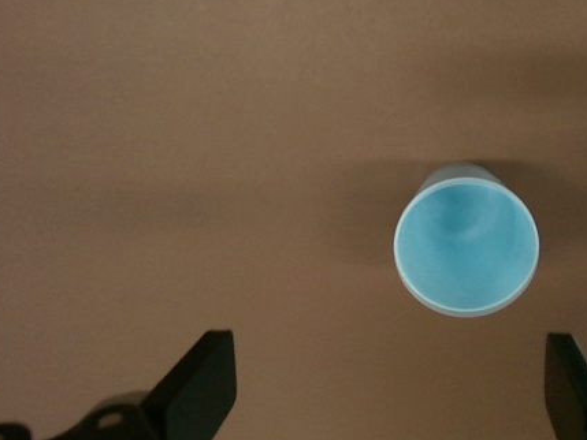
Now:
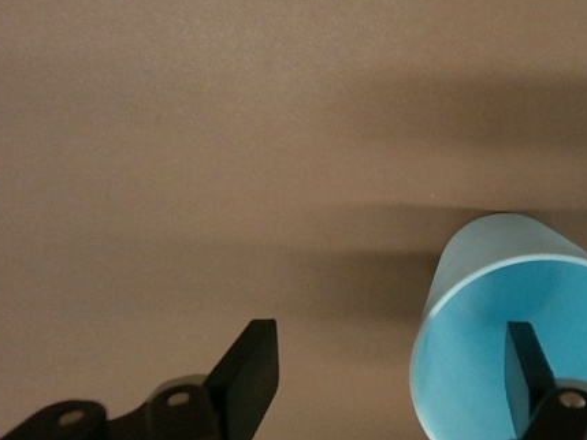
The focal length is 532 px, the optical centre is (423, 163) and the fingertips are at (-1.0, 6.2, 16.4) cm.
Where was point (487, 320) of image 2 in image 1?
[444, 227]
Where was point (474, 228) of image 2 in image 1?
[436, 170]
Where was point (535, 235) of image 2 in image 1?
[470, 172]
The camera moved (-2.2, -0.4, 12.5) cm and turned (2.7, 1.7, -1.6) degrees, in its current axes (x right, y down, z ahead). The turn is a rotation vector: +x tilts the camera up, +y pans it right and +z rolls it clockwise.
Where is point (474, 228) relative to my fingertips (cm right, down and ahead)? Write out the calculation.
In image 1: (436, 170)
Lens distortion: small
Without the rotation = (436, 170) rotated by (-2.7, -1.7, 1.6) degrees = (420, 195)
Parallax in x = 420 - 474 = -54 px
Pixels from centre = 420 - 423 = -3 px
Depth = (focal length · move right - pixels from centre · move ahead) / parallax = (532 · (-2.2) - (-3) · 12.5) / (-54) = (-1170.4 - (-37.5)) / (-54) = -1132.9 / (-54) = 21.0 cm
Right of the camera = (x - centre x) · depth / focal length = (474 - 423) · 21.0 / 532 = 2.0 cm
Down from the camera = (y - centre y) · depth / focal length = (228 - 163) · 21.0 / 532 = 2.6 cm
Offset = (right, down, depth) - fingertips = (2.0, 2.6, 21.0) - (-1.0, 6.2, 16.4) = (3.0, -3.6, 4.6) cm
Between the fingers? no
